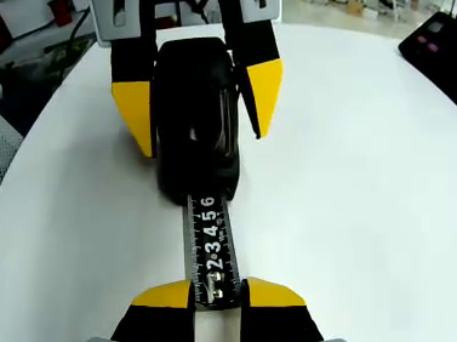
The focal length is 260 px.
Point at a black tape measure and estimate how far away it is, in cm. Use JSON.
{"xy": [213, 260], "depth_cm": 12.4}
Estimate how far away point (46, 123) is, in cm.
24.9
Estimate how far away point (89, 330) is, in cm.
10.6
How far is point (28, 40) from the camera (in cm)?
85.9
